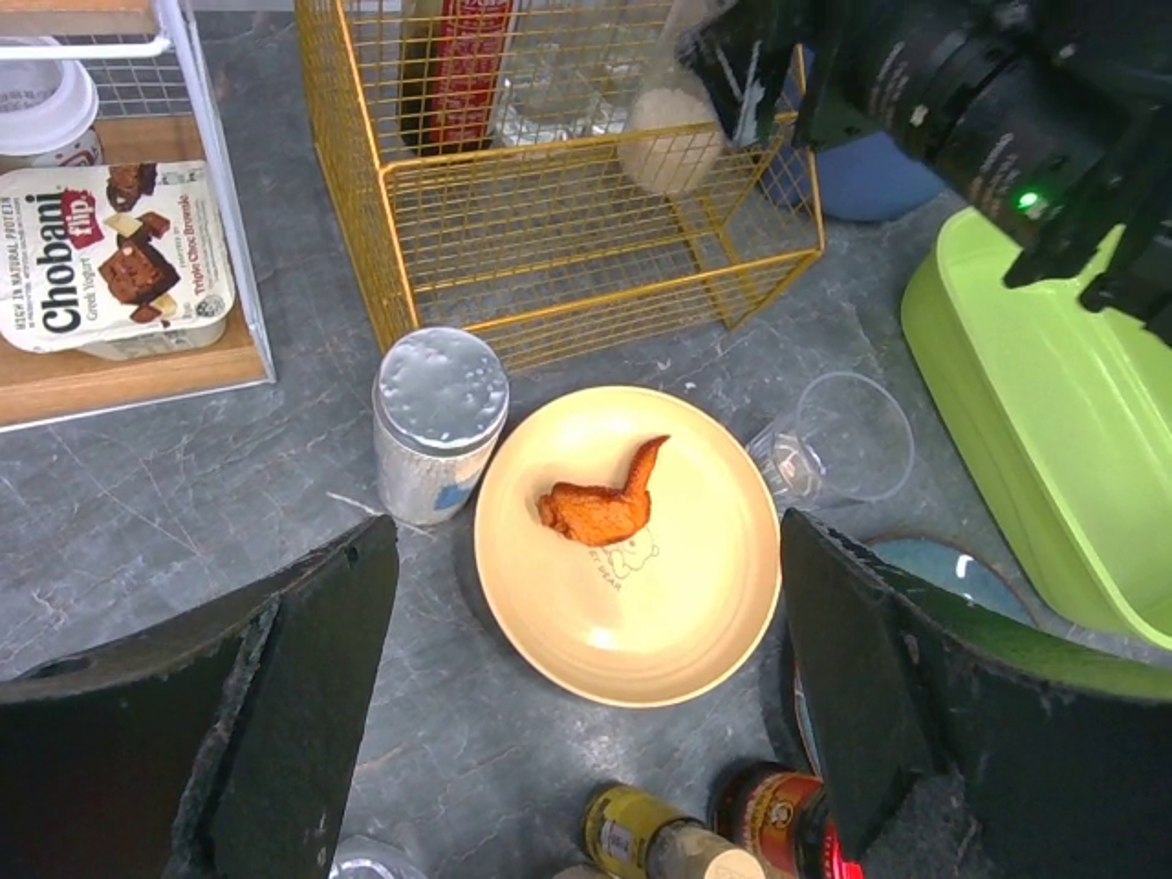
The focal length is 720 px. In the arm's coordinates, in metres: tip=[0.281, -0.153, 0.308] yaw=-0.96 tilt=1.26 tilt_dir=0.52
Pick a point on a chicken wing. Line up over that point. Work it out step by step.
Chicken wing: pixel (588, 513)
Spot straight below the gripper: (453, 660)
Error right in the image ≈ 0.073 m
Error up in the image ≈ 0.085 m
Image right, in the arm's axes = (cos(yaw), sin(yaw)) = (cos(-0.96), sin(-0.96)) = (0.574, -0.819)
Image up, in the arm's axes = (-sin(yaw), cos(yaw)) = (0.819, 0.574)
Move = error right · image right + error up · image up = 0.073 · (0.574, -0.819) + 0.085 · (0.819, 0.574) = (0.112, -0.011) m
Target = tip + move = (0.281, -0.153) + (0.112, -0.011) = (0.393, -0.164) m
Length of the move = √(0.112² + (-0.011)²) = 0.113 m
Lined up to begin with (within 0.02 m)? 0.113 ≥ 0.02, so no
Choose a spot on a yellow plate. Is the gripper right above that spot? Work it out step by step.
Yellow plate: pixel (645, 621)
Spot straight below the gripper: (453, 660)
Error right in the image ≈ 0.117 m
Error up in the image ≈ 0.026 m
Image right, in the arm's axes = (cos(yaw), sin(yaw)) = (cos(-0.96), sin(-0.96)) = (0.574, -0.819)
Image up, in the arm's axes = (-sin(yaw), cos(yaw)) = (0.819, 0.574)
Move = error right · image right + error up · image up = 0.117 · (0.574, -0.819) + 0.026 · (0.819, 0.574) = (0.088, -0.081) m
Target = tip + move = (0.281, -0.153) + (0.088, -0.081) = (0.369, -0.234) m
Length of the move = √(0.088² + (-0.081)²) = 0.120 m
Lined up (within 0.02 m)? 0.120 ≥ 0.02, so no
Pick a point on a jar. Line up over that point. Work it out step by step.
Jar: pixel (442, 385)
Spot straight below the gripper: (453, 660)
Error right in the image ≈ -0.025 m
Error up in the image ≈ 0.100 m
Image right, in the arm's axes = (cos(yaw), sin(yaw)) = (cos(-0.96), sin(-0.96)) = (0.574, -0.819)
Image up, in the arm's axes = (-sin(yaw), cos(yaw)) = (0.819, 0.574)
Move = error right · image right + error up · image up = -0.025 · (0.574, -0.819) + 0.100 · (0.819, 0.574) = (0.068, 0.078) m
Target = tip + move = (0.281, -0.153) + (0.068, 0.078) = (0.349, -0.075) m
Length of the move = √(0.068² + 0.078²) = 0.103 m
Lined up to begin with (within 0.02 m)? 0.103 ≥ 0.02, so no
